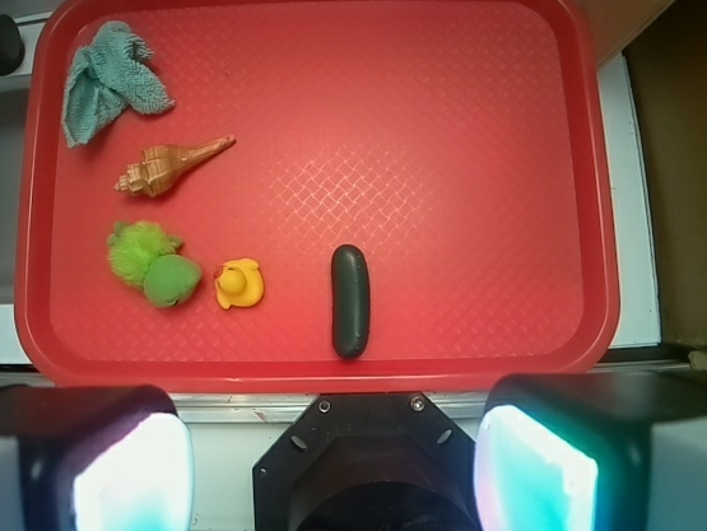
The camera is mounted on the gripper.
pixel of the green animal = column 154, row 266
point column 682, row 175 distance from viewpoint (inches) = 11.3
